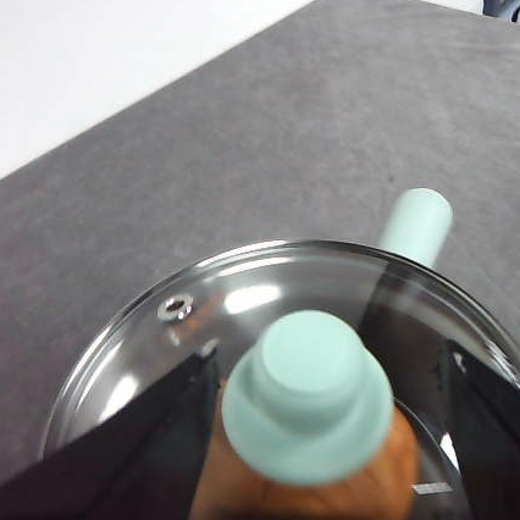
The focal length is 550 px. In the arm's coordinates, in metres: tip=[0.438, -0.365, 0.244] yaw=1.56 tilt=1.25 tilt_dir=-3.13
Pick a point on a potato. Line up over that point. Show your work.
Potato: at (400, 465)
Spot straight below the gripper: (343, 463)
Gap right in the picture ≈ 0.018 m
Gap up in the picture ≈ 0.020 m
Picture right, in the arm's axes = (cos(yaw), sin(yaw)) = (cos(1.56), sin(1.56)) = (0.011, 1.000)
Picture up, in the arm's axes = (-sin(yaw), cos(yaw)) = (-1.000, 0.011)
Move = gap right × picture right + gap up × picture up = 0.018 × (0.011, 1.000) + 0.020 × (-1.000, 0.011) = (-0.020, 0.018) m
Goal = tip + move = (0.438, -0.365) + (-0.020, 0.018) = (0.418, -0.347) m
Length of the move = √((-0.020)² + 0.018²) = 0.027 m
Lined up before moving (within 0.02 m)? 0.027 ≥ 0.02, so no
